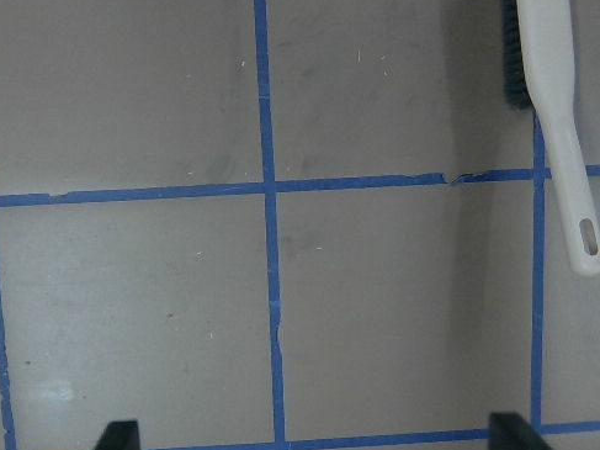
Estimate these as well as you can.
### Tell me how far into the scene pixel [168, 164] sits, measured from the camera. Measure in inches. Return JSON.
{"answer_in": 19.1}

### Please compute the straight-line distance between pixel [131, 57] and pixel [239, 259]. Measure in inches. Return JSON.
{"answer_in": 7.7}

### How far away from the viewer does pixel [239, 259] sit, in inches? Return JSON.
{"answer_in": 19.7}

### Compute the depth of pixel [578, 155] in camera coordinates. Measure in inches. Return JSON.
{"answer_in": 17.6}

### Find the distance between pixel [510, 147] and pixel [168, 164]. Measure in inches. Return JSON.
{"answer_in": 11.7}

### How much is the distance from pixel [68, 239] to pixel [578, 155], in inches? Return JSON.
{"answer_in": 16.5}

